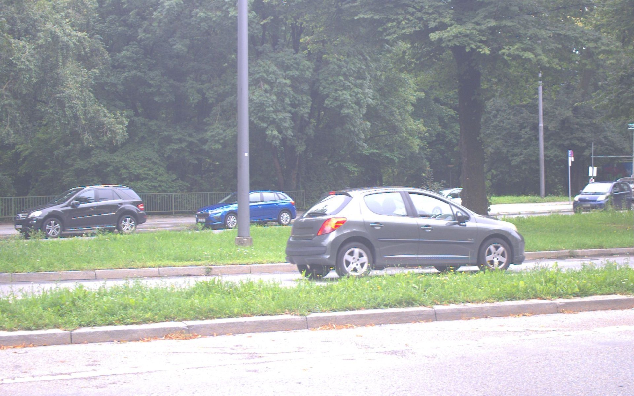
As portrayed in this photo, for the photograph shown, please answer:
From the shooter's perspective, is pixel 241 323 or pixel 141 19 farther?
pixel 141 19

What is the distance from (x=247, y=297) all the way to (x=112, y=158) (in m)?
41.4

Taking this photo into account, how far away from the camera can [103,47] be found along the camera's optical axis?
165 feet

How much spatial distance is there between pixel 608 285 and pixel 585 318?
121 cm

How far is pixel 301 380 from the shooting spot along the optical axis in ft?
27.8

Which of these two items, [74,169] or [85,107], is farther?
[74,169]

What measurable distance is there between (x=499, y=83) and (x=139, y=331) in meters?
23.1

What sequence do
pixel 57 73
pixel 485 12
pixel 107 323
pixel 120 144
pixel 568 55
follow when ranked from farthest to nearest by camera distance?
1. pixel 120 144
2. pixel 57 73
3. pixel 568 55
4. pixel 485 12
5. pixel 107 323

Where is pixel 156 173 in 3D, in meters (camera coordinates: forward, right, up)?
(52.25, -7.31, 0.96)

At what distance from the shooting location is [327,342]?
10.3 metres

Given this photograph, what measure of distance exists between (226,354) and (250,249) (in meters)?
12.6

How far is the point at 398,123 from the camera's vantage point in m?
58.5

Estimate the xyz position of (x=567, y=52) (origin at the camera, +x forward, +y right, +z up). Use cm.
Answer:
(2975, 665, 370)

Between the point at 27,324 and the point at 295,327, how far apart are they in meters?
2.51

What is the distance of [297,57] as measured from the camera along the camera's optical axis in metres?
50.3

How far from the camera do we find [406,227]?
57.7ft

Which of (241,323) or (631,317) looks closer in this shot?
(241,323)

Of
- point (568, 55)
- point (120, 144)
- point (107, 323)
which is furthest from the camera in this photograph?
point (120, 144)

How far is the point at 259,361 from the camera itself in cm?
931

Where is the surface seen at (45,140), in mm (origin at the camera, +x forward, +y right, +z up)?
(55935, -13317, 2617)

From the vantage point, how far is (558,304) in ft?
39.8

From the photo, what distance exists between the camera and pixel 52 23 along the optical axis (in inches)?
1953

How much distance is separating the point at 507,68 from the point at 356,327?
20.1m
